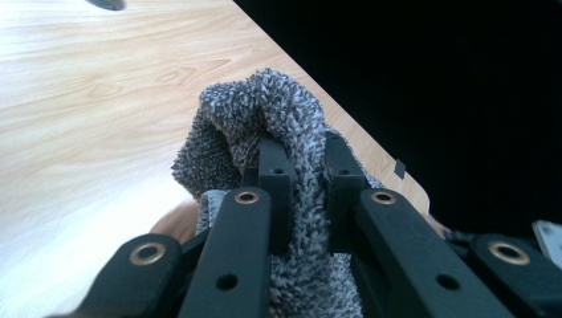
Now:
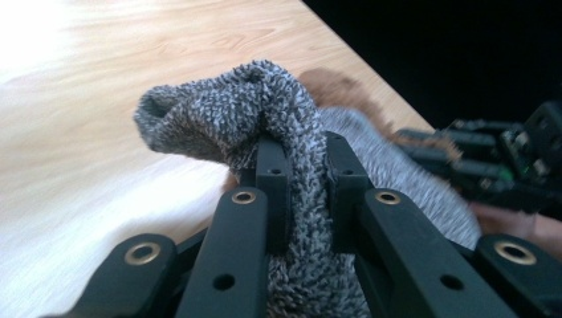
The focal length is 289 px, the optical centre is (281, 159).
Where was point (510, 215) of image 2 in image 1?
hidden
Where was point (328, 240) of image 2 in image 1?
moved
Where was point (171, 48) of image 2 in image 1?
[104, 87]
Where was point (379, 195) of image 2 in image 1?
on the gripper
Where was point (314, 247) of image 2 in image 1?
moved
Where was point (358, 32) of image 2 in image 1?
[319, 59]
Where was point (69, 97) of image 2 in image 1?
out of view
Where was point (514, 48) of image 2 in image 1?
[467, 81]
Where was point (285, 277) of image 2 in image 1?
moved
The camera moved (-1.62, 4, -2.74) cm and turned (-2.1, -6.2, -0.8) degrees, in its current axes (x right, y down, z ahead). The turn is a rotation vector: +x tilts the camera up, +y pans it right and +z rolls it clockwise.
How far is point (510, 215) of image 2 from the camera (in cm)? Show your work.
In image 1: hidden, so can't triangulate
Estimated depth ≈ 23.8 cm
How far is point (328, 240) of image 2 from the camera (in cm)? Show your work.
In image 1: it moved, so can't triangulate
Estimated depth ≈ 8.7 cm
